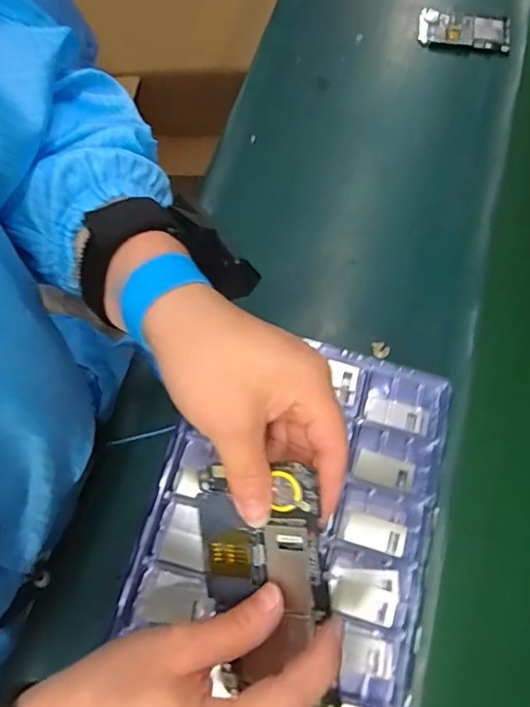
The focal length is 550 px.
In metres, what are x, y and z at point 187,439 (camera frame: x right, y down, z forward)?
(-0.058, 0.066, 0.424)

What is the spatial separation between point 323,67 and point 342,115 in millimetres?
69

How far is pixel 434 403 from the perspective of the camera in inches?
17.50

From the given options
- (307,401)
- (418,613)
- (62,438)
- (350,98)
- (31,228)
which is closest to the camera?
(307,401)

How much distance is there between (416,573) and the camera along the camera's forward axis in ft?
1.294

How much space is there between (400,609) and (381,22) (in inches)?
30.03

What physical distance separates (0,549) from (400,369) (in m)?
0.304

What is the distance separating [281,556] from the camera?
0.279 m

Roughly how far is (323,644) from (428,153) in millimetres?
676

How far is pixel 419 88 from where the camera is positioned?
2.427 ft

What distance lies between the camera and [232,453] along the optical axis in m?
0.256

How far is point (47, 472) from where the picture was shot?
1.013 feet

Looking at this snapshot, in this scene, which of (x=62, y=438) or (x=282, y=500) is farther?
(x=62, y=438)

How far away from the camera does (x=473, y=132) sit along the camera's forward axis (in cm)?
74.4

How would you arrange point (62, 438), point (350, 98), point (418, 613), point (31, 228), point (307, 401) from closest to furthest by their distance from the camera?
point (307, 401) < point (31, 228) < point (62, 438) < point (418, 613) < point (350, 98)

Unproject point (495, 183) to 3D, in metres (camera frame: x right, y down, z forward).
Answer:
(0.325, -0.239, 0.758)

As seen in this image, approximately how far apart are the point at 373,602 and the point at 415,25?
2.487 feet

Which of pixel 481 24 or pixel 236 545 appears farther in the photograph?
pixel 481 24

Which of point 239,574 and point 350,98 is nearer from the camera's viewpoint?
point 239,574

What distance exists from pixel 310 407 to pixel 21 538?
188 mm

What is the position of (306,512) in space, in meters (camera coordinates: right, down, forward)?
(0.021, 0.078, 0.268)

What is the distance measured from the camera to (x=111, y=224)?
0.891 feet

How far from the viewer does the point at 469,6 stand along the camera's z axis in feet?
2.519
